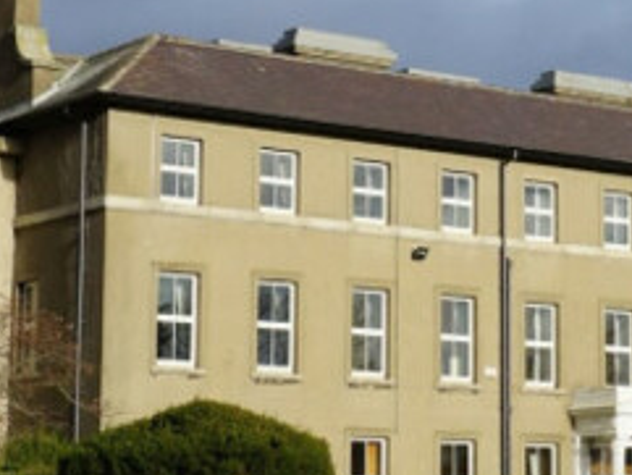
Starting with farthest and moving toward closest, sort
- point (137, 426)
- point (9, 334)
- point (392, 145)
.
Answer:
point (392, 145)
point (9, 334)
point (137, 426)

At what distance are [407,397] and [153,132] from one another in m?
8.22

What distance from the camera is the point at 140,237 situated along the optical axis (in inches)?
1598

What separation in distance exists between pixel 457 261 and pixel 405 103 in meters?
4.15

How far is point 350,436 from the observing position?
42266 mm

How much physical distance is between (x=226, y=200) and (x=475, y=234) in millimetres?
6458

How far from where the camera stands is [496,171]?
1783 inches

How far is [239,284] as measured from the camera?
4151cm

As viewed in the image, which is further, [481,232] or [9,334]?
[481,232]

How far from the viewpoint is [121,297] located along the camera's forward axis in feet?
132

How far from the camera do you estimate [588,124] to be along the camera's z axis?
160 feet

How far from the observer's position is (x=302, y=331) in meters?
42.1

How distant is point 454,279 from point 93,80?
9.28m

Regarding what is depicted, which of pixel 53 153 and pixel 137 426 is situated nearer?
pixel 137 426

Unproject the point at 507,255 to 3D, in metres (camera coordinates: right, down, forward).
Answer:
(4.49, 0.43, 44.97)

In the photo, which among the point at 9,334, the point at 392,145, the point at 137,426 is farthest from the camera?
the point at 392,145

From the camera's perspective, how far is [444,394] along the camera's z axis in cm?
4364

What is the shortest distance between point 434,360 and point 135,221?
7767 mm

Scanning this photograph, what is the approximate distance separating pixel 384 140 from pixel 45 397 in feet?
31.0

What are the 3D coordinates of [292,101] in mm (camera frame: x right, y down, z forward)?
(-517, -3055, 43383)

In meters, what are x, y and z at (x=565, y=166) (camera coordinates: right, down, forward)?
(6.03, -1.72, 46.28)

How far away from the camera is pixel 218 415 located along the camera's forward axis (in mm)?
20290
